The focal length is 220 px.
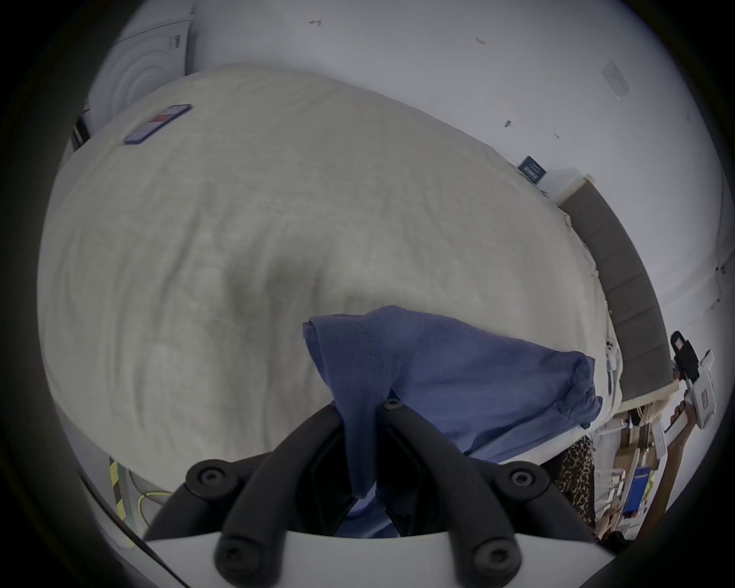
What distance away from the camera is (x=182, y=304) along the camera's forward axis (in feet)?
0.476

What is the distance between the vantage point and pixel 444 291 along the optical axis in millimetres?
254

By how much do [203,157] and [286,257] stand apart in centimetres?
22.1

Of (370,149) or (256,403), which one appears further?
(370,149)

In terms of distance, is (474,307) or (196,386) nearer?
(196,386)

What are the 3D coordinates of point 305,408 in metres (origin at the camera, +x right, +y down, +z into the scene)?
(-0.050, 0.091, 0.154)

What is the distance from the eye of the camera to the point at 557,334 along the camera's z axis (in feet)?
1.119

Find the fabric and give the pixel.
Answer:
[457, 365]

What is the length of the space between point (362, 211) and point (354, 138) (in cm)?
20.2

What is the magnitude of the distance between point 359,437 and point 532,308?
0.395 m

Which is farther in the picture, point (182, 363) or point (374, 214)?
point (374, 214)

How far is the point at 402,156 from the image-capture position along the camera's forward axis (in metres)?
0.362

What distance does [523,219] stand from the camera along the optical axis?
483 millimetres

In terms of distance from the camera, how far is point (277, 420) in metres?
0.142

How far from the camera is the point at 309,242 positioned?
0.701ft

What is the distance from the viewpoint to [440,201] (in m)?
0.335

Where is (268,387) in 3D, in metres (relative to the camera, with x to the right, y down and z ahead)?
(-0.079, 0.074, 0.150)

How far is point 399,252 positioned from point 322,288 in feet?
0.340
